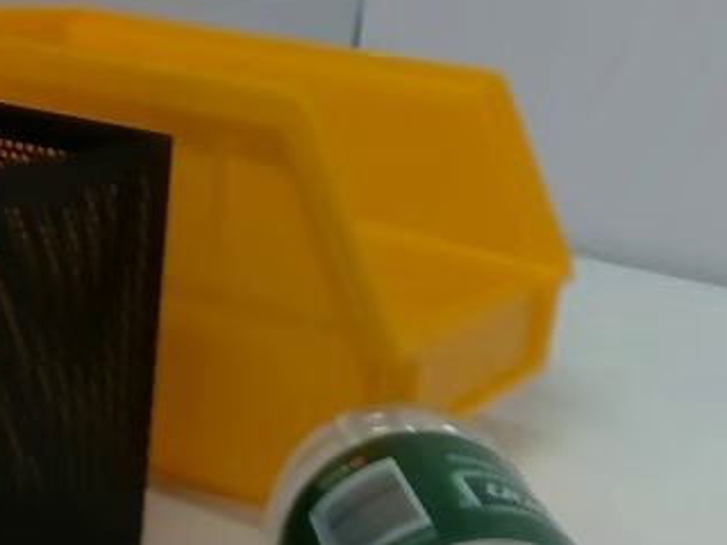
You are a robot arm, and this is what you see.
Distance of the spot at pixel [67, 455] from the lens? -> 31.3 centimeters
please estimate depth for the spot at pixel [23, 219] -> 28.0 centimeters
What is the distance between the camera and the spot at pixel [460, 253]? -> 47.4 centimeters
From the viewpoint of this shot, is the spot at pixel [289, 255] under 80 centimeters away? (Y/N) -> Y
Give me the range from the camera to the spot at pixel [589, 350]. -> 60.5 centimeters
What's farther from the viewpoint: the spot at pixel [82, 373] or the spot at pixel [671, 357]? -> The spot at pixel [671, 357]
